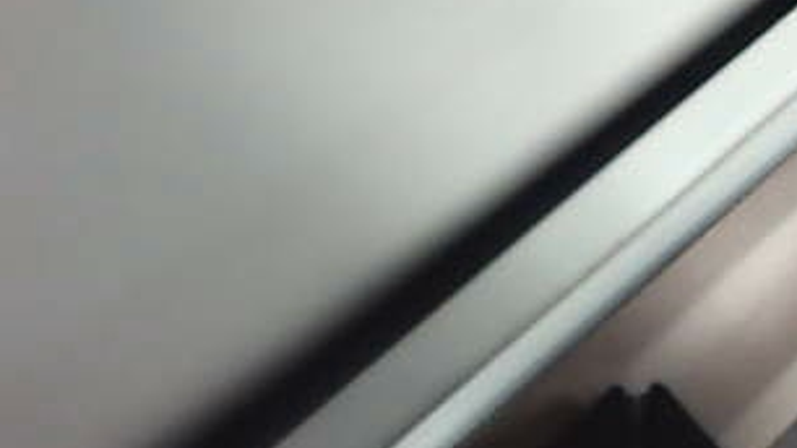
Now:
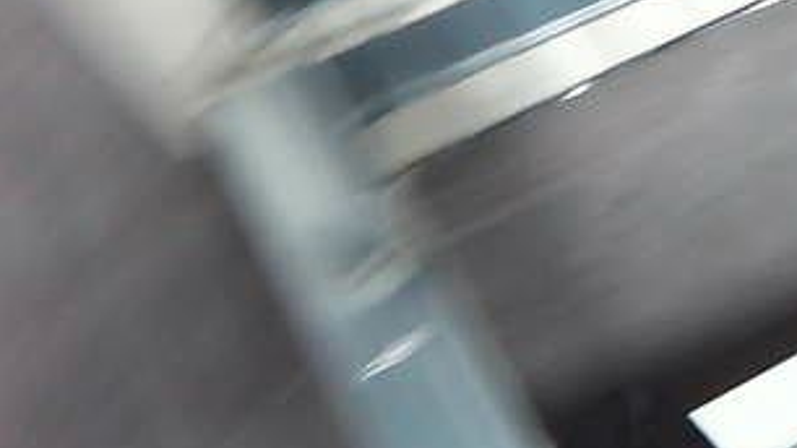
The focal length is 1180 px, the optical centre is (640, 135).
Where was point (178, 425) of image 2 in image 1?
out of view
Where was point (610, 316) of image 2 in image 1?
out of view
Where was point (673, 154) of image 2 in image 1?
out of view
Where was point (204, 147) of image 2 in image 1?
out of view
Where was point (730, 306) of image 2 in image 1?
out of view
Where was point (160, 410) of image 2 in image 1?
out of view
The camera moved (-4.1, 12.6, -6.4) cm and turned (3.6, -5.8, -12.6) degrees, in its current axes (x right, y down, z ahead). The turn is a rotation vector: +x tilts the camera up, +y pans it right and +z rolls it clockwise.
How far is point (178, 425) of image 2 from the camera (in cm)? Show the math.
Match in image 1: out of view, so can't triangulate
Depth ~ 31.1 cm
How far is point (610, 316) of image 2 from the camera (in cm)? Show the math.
Match in image 1: out of view, so can't triangulate
Depth ~ 33.3 cm
